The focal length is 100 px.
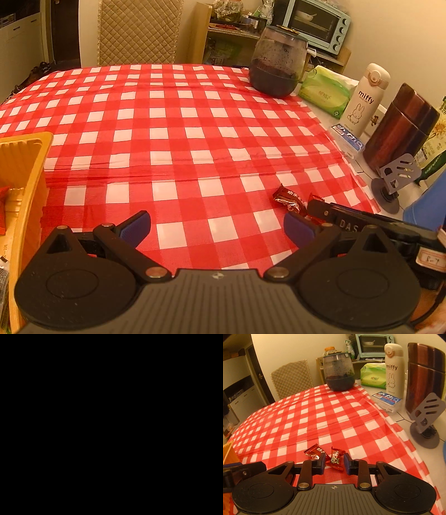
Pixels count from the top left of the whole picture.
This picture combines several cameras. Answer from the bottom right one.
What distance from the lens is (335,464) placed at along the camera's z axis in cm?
16.8

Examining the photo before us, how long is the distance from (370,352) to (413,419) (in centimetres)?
100.8

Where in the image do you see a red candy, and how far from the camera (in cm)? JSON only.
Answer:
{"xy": [336, 459], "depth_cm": 17.1}

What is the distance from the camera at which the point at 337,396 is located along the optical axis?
1.248 ft

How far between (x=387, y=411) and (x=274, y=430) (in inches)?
13.75

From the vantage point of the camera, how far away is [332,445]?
0.212m

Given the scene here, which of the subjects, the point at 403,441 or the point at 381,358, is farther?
the point at 381,358

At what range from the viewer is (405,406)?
0.254 meters

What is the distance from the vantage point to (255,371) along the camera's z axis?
206.7 cm

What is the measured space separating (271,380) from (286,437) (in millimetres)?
1290

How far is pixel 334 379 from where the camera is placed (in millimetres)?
375

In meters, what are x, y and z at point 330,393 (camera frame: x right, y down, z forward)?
(-0.016, -0.151, 0.414)

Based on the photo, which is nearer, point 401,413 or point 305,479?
point 305,479

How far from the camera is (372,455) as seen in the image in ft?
0.576

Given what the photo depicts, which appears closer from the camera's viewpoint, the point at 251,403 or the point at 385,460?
the point at 385,460

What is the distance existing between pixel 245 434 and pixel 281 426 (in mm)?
243

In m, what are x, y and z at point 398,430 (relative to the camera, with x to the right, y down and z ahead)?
(0.141, 0.000, 0.197)

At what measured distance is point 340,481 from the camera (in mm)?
155
